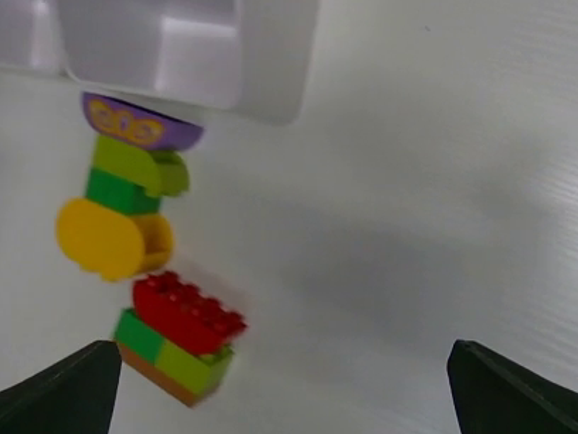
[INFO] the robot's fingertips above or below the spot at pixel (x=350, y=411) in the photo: above
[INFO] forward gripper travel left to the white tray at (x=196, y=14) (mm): 218
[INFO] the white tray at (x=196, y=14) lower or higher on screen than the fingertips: higher
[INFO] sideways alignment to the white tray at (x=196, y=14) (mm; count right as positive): -47
